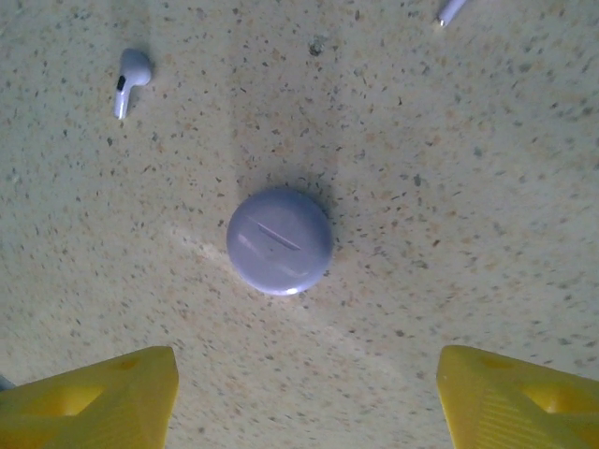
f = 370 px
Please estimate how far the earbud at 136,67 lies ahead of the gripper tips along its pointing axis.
11.4 centimeters.
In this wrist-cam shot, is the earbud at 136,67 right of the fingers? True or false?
False.
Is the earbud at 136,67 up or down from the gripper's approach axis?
Up.
